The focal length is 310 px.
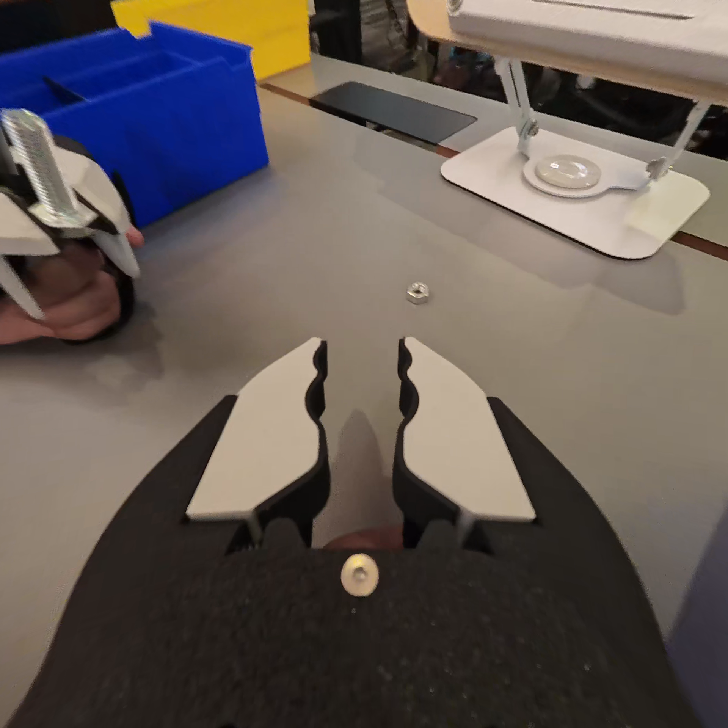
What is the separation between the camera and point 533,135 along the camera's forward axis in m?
0.343

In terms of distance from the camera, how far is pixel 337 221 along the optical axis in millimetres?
308

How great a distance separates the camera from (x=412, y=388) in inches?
3.81

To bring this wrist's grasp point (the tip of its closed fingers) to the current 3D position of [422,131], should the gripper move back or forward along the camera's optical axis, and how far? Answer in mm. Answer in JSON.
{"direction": "forward", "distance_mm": 262}

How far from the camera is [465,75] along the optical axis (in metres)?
2.308

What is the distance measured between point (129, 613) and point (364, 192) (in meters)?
0.369

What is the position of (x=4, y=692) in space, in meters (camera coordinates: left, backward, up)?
(0.157, -0.133, -0.143)

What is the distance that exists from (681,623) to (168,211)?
0.485 meters

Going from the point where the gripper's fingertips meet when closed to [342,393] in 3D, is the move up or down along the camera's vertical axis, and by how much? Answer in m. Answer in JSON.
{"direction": "down", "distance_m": 0.029}

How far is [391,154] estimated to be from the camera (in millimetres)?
376

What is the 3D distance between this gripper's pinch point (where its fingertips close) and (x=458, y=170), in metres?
0.305

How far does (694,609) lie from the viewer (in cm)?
13.8

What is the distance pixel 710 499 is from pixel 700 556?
0.103 ft

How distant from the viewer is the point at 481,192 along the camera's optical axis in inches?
12.51

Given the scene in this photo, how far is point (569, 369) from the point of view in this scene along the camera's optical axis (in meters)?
0.206

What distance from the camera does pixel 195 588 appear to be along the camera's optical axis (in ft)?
0.156

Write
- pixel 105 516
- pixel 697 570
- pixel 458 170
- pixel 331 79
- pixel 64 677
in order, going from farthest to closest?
pixel 331 79 → pixel 458 170 → pixel 105 516 → pixel 697 570 → pixel 64 677

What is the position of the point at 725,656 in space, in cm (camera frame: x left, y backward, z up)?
(-15.3, -12.9, -12.4)

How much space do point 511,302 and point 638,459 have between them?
0.129 metres

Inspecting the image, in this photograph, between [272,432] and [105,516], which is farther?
[105,516]

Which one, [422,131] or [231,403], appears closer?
[231,403]

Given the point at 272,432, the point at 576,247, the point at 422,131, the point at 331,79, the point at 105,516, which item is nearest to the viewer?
the point at 272,432

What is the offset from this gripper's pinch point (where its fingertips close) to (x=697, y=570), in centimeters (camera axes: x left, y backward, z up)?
(-15.9, -0.2, -10.8)

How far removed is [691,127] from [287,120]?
1.489 feet

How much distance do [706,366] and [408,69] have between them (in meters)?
3.027

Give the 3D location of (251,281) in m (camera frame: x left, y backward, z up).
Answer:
(0.099, -0.267, 0.072)

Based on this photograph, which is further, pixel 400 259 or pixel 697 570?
pixel 400 259
